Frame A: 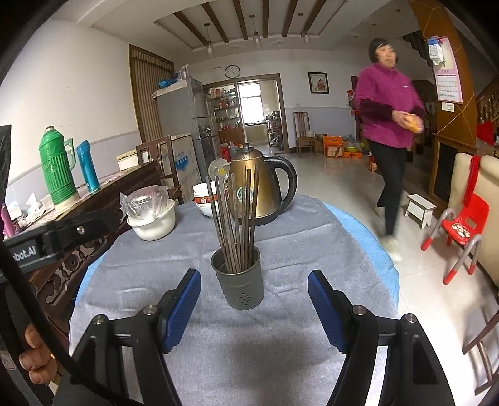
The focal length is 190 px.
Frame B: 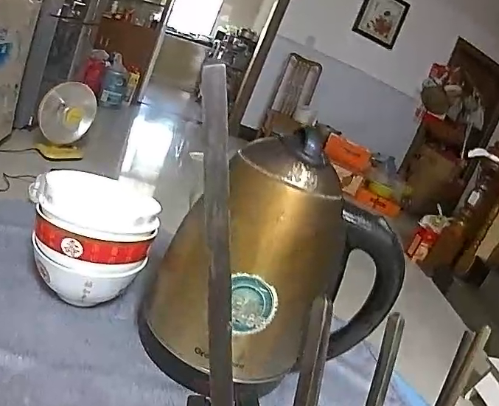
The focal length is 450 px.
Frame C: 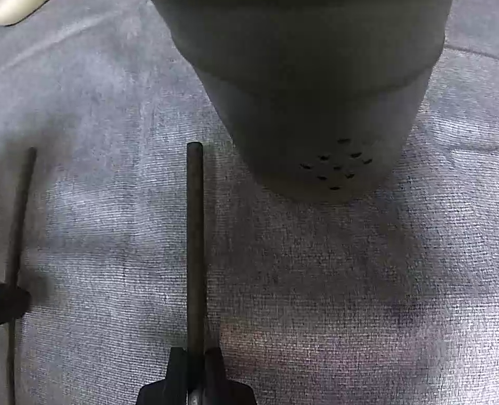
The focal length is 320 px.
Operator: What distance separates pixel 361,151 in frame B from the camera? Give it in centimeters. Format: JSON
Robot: {"result_cm": 418.0}
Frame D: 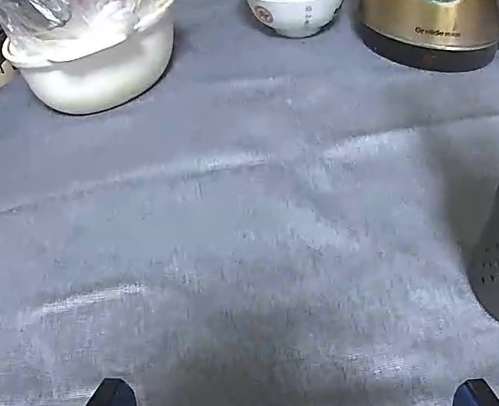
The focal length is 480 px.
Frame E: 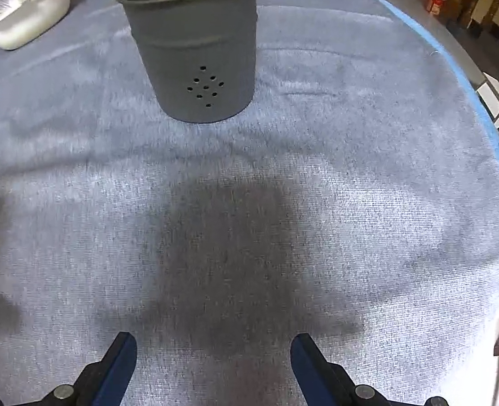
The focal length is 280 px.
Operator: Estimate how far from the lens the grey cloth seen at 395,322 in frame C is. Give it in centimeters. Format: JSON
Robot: {"result_cm": 11.0}
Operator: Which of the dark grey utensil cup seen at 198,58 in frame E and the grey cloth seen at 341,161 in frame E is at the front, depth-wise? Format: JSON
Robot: {"result": "dark grey utensil cup"}
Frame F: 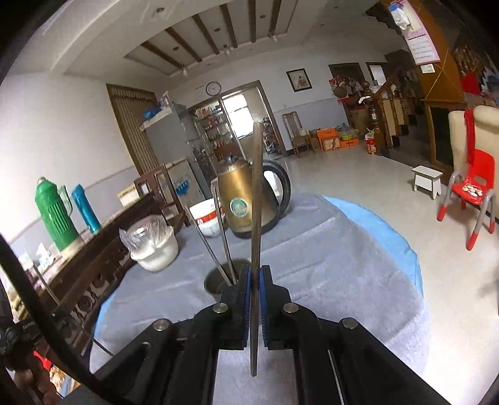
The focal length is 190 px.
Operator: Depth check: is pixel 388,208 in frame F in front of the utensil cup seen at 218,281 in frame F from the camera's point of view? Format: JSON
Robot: {"result": false}
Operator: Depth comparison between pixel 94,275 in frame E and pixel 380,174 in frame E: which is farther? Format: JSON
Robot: {"result": "pixel 380,174 in frame E"}
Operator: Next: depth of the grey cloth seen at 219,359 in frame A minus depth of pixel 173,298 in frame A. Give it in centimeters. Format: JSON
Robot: {"result_cm": 15.5}
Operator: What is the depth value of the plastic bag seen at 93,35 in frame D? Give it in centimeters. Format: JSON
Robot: {"result_cm": 37.6}
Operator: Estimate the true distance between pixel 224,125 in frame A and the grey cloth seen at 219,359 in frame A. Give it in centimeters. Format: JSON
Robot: {"result_cm": 476.5}
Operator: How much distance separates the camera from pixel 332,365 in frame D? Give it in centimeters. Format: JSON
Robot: {"result_cm": 24.6}
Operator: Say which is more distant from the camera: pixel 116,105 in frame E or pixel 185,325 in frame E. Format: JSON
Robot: {"result": "pixel 116,105 in frame E"}
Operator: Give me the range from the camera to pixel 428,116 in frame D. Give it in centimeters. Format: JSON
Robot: {"result_cm": 38.8}
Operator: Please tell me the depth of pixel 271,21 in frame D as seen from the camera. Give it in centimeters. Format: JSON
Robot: {"result_cm": 48.7}
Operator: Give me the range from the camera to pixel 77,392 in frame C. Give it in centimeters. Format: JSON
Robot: {"result_cm": 12.4}
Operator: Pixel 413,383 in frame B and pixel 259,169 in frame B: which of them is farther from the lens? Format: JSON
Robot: {"result": "pixel 413,383 in frame B"}
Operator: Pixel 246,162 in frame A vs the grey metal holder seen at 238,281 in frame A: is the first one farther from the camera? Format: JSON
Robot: {"result": true}
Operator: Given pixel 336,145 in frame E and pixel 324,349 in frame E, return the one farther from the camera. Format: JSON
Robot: {"result": "pixel 336,145 in frame E"}
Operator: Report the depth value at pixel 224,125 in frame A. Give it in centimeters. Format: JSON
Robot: {"result_cm": 424.0}
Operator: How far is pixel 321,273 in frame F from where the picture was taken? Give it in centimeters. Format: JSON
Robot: {"result_cm": 33.9}
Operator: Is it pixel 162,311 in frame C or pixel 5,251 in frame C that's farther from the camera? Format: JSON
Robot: {"result": "pixel 5,251 in frame C"}
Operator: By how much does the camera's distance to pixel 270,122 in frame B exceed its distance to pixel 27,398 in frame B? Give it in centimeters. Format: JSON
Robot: {"result_cm": 418.0}
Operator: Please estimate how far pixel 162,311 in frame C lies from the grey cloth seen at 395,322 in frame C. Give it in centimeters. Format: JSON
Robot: {"result_cm": 9.9}
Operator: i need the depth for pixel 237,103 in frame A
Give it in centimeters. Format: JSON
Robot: {"result_cm": 402.5}
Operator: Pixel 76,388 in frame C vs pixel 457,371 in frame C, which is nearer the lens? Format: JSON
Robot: {"result": "pixel 457,371 in frame C"}
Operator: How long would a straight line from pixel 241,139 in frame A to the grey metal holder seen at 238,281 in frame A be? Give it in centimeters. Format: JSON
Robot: {"result_cm": 455.1}
